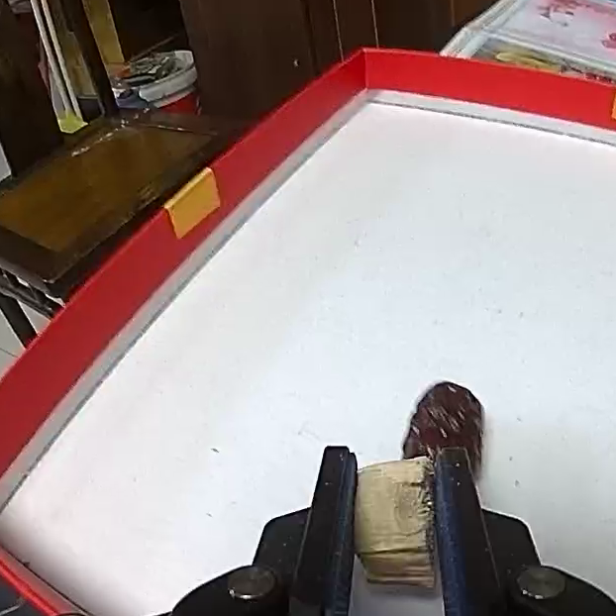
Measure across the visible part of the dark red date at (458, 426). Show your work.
Actual size: about 1.8 cm
Endpoints: (410, 416), (485, 432)
Size in the image = sqrt((485 - 410)^2 + (432 - 416)^2) = 77 px
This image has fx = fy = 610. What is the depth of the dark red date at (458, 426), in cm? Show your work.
Distance = focal length * actual size / size in the image = 610 * 1.8 / 77 = 14.3 cm
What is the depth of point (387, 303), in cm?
18.7
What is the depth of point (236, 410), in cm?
16.0
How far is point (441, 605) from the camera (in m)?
0.12
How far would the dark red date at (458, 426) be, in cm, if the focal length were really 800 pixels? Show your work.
Distance = focal length * actual size / size in the image = 800 * 1.8 / 77 = 18.7 cm
